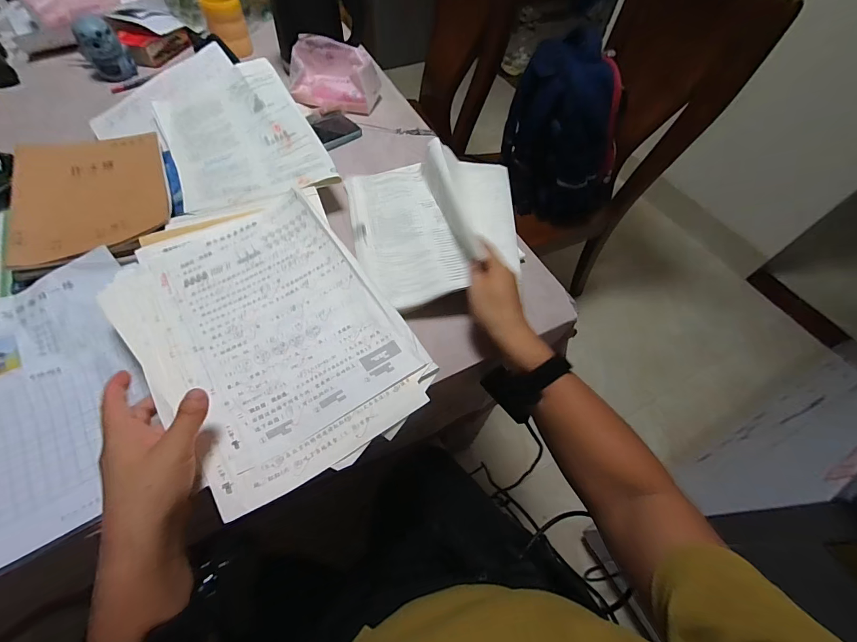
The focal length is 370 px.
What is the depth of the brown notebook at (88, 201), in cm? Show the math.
Edges: (10, 204), (170, 203)
Real span: about 21.7 cm
Apparent span = sqrt((170 - 10)^2 + (204 - 203)^2) = 160 px
Depth = focal length * real span / apparent span = 370 * 21.7 / 160 = 50.2 cm
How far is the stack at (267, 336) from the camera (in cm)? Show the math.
Edges: (190, 237), (334, 468)
Real span: about 28.6 cm
Apparent span = sqrt((334 - 190)^2 + (468 - 237)^2) = 272 px
Depth = focal length * real span / apparent span = 370 * 28.6 / 272 = 38.9 cm
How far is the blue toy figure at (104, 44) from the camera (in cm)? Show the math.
Edges: (80, 16), (125, 81)
Real span: about 14.9 cm
Apparent span = sqrt((125 - 80)^2 + (81 - 16)^2) = 79 px
Depth = focal length * real span / apparent span = 370 * 14.9 / 79 = 69.8 cm
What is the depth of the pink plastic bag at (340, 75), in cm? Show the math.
Edges: (289, 75), (379, 76)
Real span: about 16.9 cm
Apparent span = sqrt((379 - 289)^2 + (76 - 75)^2) = 90 px
Depth = focal length * real span / apparent span = 370 * 16.9 / 90 = 69.5 cm
